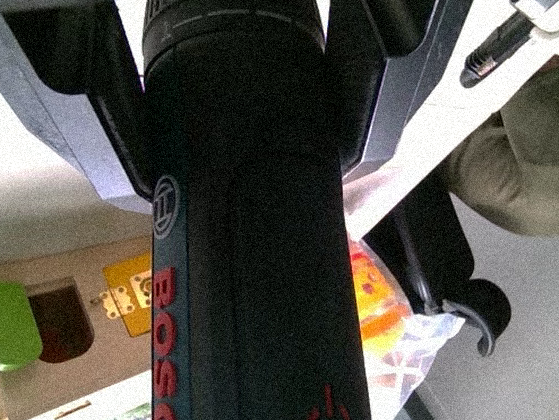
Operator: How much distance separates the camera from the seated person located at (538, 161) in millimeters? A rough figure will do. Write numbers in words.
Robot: eight hundred twenty-eight millimetres
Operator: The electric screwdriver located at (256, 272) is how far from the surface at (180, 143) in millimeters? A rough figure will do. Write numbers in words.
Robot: twenty-five millimetres
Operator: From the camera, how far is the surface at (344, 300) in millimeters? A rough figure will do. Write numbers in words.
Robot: sixty-nine millimetres
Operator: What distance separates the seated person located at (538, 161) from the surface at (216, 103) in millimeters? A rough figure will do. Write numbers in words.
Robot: nine hundred seven millimetres
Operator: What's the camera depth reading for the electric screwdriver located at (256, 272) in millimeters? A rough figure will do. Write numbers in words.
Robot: sixty-four millimetres
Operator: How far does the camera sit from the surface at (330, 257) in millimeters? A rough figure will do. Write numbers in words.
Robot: sixty-nine millimetres
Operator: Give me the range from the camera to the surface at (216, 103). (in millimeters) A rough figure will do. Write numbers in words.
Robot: seventy-three millimetres
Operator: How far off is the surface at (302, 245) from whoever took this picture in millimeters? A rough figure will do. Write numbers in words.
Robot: sixty-seven millimetres
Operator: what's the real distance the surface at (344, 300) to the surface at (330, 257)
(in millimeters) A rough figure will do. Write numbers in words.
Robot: seven millimetres
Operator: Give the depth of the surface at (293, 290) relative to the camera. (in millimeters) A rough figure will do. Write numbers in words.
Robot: sixty-four millimetres
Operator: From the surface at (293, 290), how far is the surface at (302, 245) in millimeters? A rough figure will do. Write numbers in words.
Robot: seven millimetres
